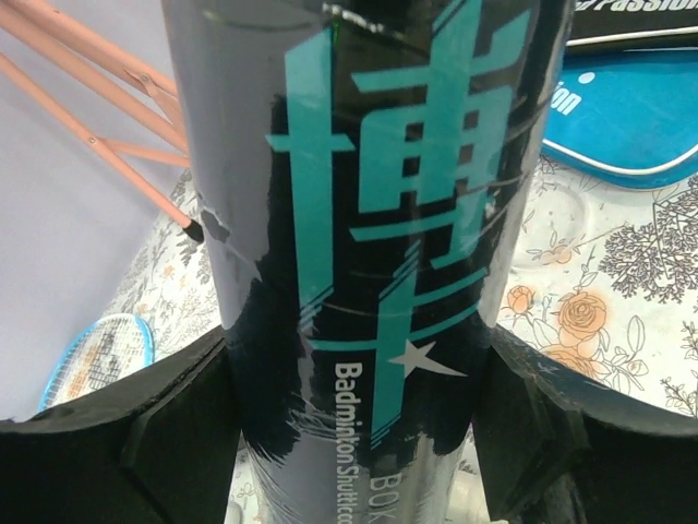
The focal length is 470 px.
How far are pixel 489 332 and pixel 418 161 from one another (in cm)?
4.9

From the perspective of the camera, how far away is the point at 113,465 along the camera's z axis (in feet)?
0.20

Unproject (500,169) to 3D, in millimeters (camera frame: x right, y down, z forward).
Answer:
(24, -15, 73)

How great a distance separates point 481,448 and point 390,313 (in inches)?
2.69

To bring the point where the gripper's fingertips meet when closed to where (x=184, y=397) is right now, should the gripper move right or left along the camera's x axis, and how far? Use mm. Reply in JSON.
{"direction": "left", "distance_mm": 35}

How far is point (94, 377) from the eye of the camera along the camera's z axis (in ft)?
1.94

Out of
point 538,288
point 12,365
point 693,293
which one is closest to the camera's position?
point 693,293

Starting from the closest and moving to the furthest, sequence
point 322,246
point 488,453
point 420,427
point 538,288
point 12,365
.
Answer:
point 322,246
point 420,427
point 488,453
point 538,288
point 12,365

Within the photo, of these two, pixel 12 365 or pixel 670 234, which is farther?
pixel 12 365

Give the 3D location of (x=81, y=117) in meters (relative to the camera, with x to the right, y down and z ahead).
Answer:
(-0.339, -0.183, 0.610)

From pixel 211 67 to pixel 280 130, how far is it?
0.01 metres

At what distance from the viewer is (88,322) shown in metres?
0.67

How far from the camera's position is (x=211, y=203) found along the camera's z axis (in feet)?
0.27

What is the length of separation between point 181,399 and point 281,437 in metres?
0.03

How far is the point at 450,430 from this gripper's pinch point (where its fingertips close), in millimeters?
52

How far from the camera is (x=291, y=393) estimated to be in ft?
0.30

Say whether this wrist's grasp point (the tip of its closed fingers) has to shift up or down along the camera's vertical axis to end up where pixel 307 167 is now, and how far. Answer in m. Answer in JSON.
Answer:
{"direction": "up", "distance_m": 0.034}

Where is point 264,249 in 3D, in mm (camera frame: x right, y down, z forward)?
(-13, -2, 77)

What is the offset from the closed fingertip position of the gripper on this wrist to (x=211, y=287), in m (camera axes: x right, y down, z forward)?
(-0.155, 0.008, 0.369)

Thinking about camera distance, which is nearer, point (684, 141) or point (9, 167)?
point (684, 141)

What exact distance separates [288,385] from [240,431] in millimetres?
38

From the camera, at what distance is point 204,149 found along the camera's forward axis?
7.6 centimetres

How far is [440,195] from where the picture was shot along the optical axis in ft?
0.23

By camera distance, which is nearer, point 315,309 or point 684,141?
point 315,309

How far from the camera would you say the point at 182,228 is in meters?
0.62

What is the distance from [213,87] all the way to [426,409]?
0.07 metres

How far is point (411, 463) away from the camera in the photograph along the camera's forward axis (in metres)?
0.10
